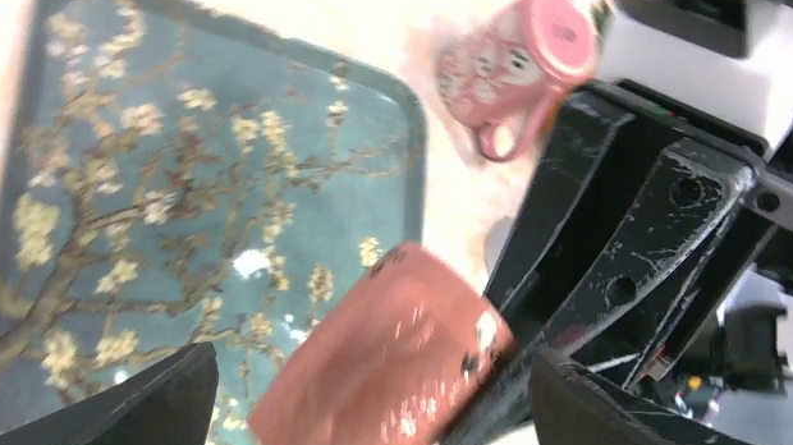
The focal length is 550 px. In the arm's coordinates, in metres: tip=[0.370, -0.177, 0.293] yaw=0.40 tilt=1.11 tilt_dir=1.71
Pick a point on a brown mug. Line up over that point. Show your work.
Brown mug: pixel (390, 366)
Going straight down, the gripper lands at: (311, 367)
Gap right in the image ≈ 0.021 m
Gap up in the image ≈ 0.001 m
Image right, in the arm's axes = (cos(yaw), sin(yaw)) = (cos(0.40), sin(0.40)) = (0.921, 0.389)
Image up, in the arm's axes = (-sin(yaw), cos(yaw)) = (-0.389, 0.921)
Move = gap right × image right + gap up × image up = 0.021 × (0.921, 0.389) + 0.001 × (-0.389, 0.921) = (0.019, 0.009) m
Goal = tip + move = (0.370, -0.177) + (0.019, 0.009) = (0.389, -0.168) m
Distance to move = √(0.019² + 0.009²) = 0.021 m
Lined up already (within 0.02 m)? 0.021 ≥ 0.02, so no
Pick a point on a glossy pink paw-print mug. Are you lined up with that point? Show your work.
Glossy pink paw-print mug: pixel (522, 60)
Going straight down, the gripper lands at: (311, 367)
Gap right in the image ≈ 0.231 m
Gap up in the image ≈ 0.257 m
Image right, in the arm's axes = (cos(yaw), sin(yaw)) = (cos(0.40), sin(0.40)) = (0.921, 0.389)
Image up, in the arm's axes = (-sin(yaw), cos(yaw)) = (-0.389, 0.921)
Move = gap right × image right + gap up × image up = 0.231 × (0.921, 0.389) + 0.257 × (-0.389, 0.921) = (0.113, 0.327) m
Goal = tip + move = (0.370, -0.177) + (0.113, 0.327) = (0.483, 0.150) m
Distance to move = √(0.113² + 0.327²) = 0.346 m
Lined up (within 0.02 m)? 0.346 ≥ 0.02, so no
